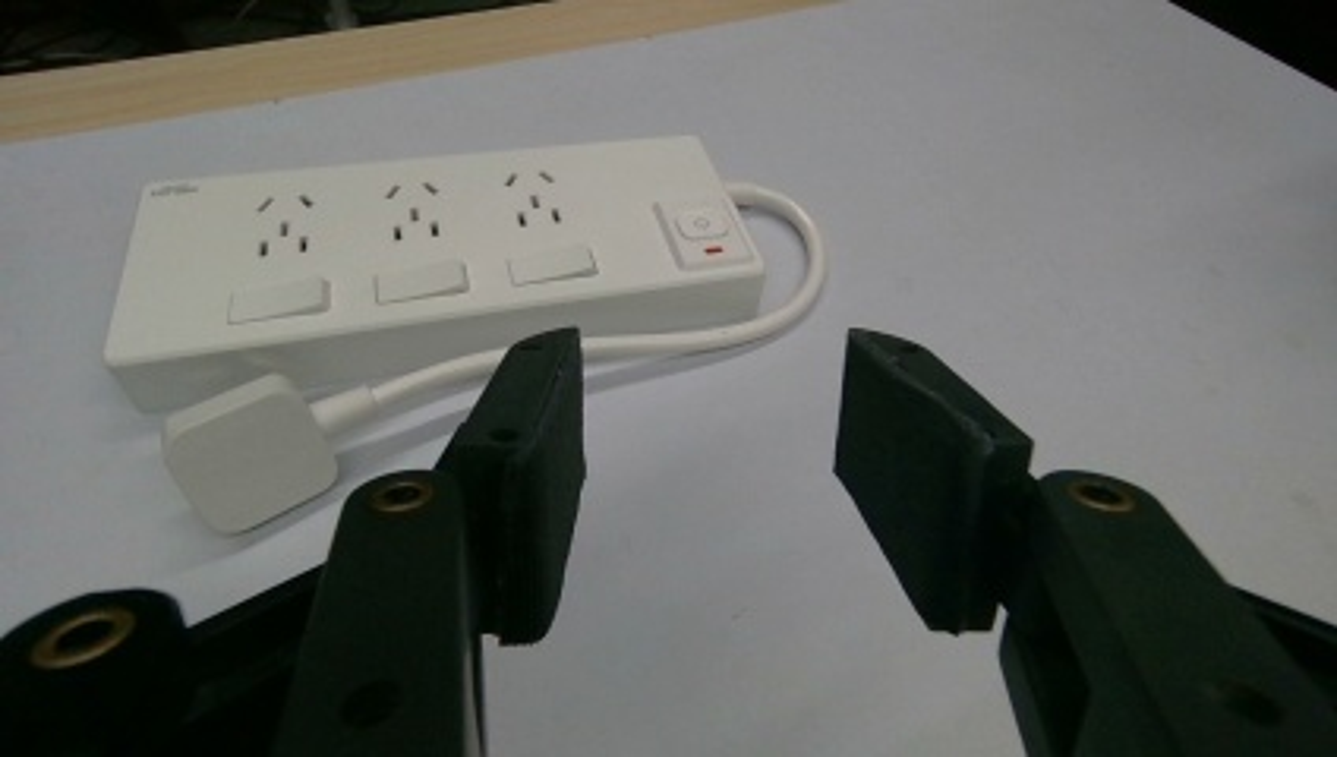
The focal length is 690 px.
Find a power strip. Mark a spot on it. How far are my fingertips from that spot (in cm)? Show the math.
Where the fingertips would meet: pixel (726, 424), depth ≈ 11.4 cm
Power strip: pixel (342, 275), depth ≈ 22.8 cm
Ahead = object depth - fingertip depth = 22.8 - 11.4 = 11.4 cm
Right of the fingertips ≈ -11.9 cm
Down from the fingertips ≈ -4.2 cm
Distance = √(ahead² + right² + down²) = √(11.4² + (-11.9)² + (-4.2)²) = 17.0 cm
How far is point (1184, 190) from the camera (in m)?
0.35
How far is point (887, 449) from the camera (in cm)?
9.6
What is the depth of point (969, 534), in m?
0.08
